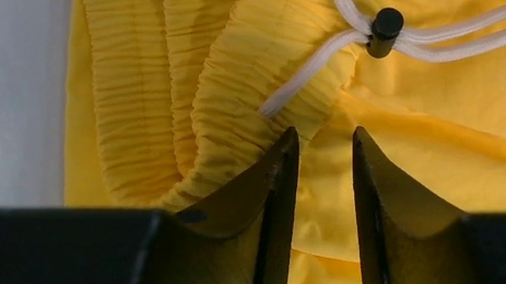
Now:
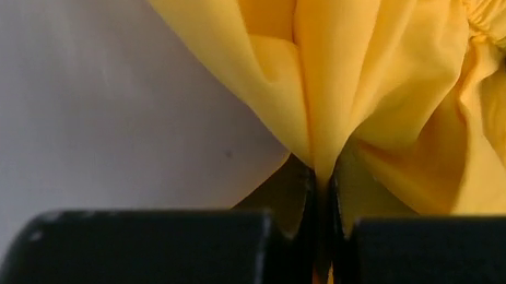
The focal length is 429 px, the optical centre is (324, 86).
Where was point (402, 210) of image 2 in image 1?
on the gripper
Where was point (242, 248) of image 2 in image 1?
on the gripper
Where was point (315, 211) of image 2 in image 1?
on the gripper
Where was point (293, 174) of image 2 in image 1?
on the gripper
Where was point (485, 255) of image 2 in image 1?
on the gripper
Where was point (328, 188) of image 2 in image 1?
on the gripper
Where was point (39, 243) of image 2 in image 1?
on the gripper
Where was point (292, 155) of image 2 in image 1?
on the gripper
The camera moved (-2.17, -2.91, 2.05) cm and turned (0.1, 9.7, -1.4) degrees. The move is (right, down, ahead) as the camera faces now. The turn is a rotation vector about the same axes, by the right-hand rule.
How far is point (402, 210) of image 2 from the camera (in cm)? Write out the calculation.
In image 1: it moves with the camera, so can't triangulate
Depth by eye: about 8.2 cm
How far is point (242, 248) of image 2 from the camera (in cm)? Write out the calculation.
In image 1: it moves with the camera, so can't triangulate
Depth by eye: about 3.3 cm
